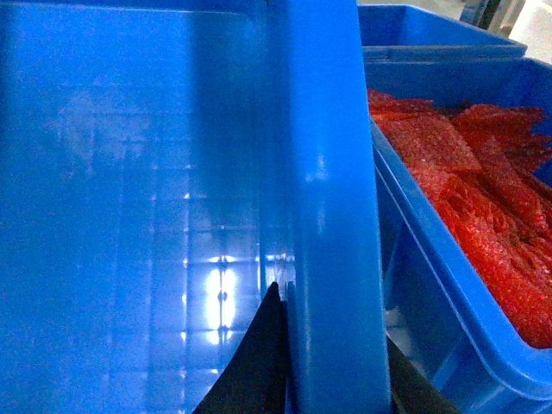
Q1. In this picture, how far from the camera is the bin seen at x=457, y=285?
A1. 19.1 centimetres

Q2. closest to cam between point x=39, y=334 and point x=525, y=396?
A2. point x=525, y=396

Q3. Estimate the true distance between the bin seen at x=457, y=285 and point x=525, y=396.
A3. 5.8 centimetres

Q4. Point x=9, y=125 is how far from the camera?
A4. 22.9 centimetres

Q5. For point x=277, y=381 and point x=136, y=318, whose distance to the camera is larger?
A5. point x=136, y=318

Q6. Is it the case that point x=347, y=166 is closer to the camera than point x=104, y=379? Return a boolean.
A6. true

